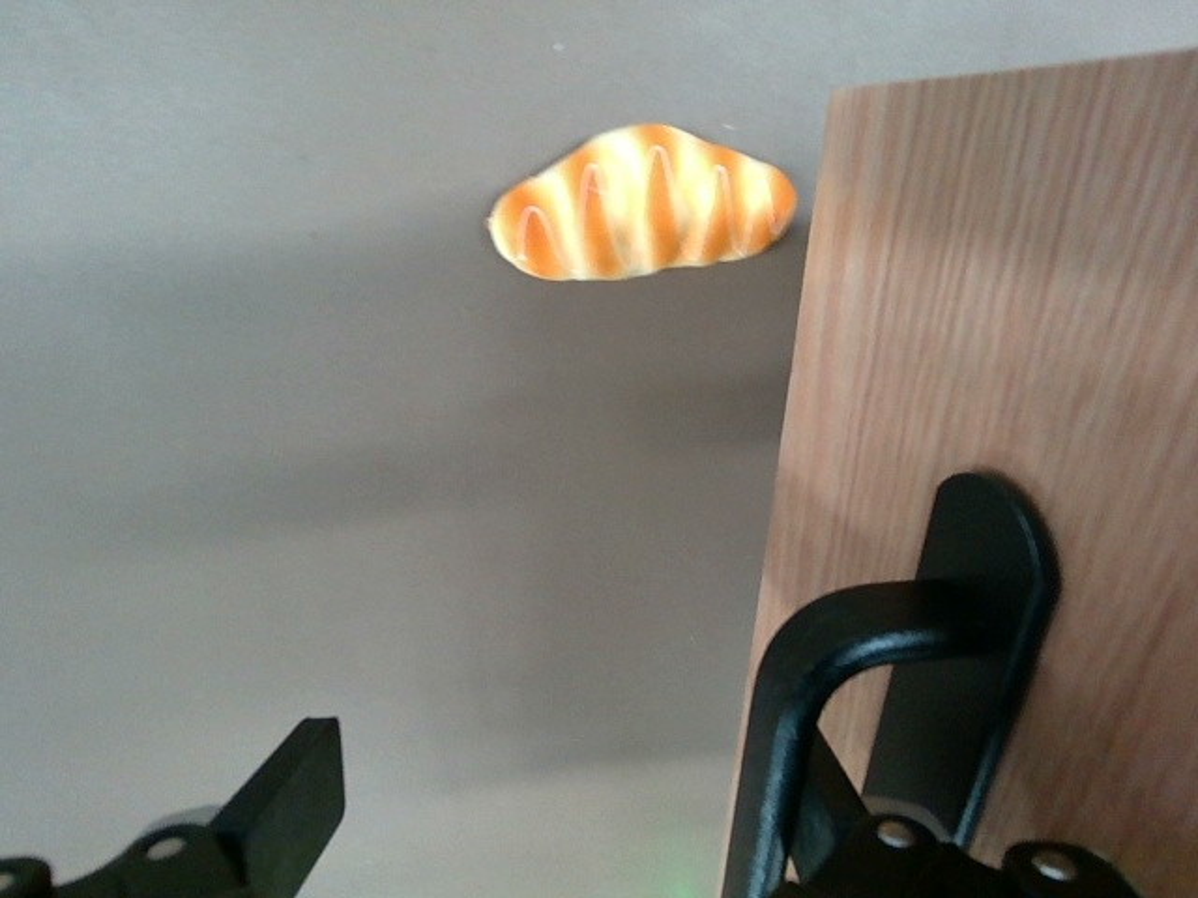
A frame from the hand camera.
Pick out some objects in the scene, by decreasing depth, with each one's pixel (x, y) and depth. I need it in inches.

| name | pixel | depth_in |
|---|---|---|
| toy bread loaf | [644, 199] | 11.8 |
| wooden board with black handle | [1002, 268] | 4.7 |

